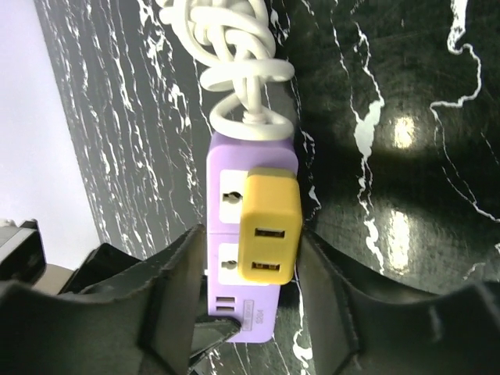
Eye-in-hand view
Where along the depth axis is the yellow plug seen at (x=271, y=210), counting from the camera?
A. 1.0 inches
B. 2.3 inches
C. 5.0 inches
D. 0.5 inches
C
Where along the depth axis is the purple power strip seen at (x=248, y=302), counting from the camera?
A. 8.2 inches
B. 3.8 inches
A
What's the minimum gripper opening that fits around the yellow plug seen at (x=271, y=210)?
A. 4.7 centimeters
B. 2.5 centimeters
B
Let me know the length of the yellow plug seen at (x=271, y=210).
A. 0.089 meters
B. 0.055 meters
B
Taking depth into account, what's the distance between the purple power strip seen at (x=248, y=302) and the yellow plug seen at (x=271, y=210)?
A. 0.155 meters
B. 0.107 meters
B
